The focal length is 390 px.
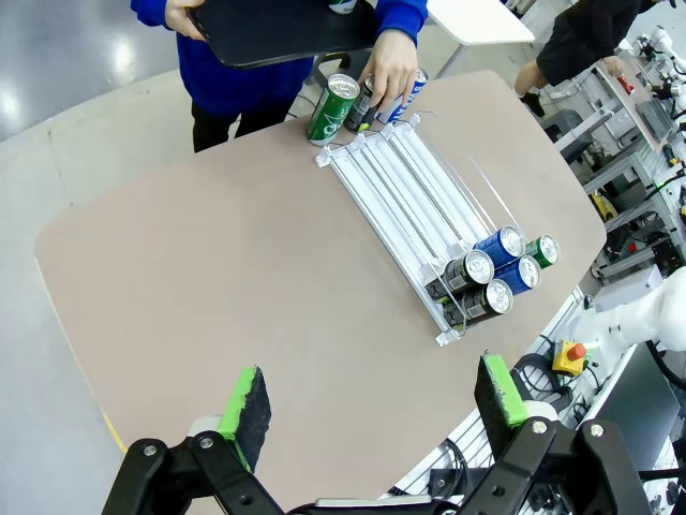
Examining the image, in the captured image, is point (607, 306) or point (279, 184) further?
point (607, 306)

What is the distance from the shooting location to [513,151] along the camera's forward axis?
87.0 centimetres

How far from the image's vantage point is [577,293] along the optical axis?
1003 mm

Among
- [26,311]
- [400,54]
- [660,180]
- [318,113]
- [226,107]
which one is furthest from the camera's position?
[660,180]

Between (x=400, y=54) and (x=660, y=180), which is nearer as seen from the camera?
(x=400, y=54)

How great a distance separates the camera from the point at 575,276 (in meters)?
0.808

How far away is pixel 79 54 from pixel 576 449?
2297mm

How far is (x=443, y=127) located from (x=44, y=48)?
210.7 centimetres

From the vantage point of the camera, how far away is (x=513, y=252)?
1.795ft

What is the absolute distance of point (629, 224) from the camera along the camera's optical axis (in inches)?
91.18

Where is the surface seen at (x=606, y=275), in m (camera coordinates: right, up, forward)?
(1.783, -0.086, 2.205)

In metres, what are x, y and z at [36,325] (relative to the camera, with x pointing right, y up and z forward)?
(-1.106, -0.228, 1.082)

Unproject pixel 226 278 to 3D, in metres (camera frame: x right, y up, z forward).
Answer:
(-0.163, -0.022, 0.531)

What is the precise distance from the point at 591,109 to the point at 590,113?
8.3cm

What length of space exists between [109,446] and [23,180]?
1.128 m

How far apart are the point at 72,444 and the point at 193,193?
1.112 m

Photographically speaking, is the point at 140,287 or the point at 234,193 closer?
the point at 140,287

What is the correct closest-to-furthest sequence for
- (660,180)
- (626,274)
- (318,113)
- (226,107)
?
(318,113), (226,107), (660,180), (626,274)

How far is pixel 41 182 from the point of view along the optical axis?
124.2 centimetres

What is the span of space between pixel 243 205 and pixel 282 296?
0.499ft

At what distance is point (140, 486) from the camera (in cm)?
7.5

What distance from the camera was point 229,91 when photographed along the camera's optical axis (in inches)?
32.69

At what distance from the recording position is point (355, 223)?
0.634 m
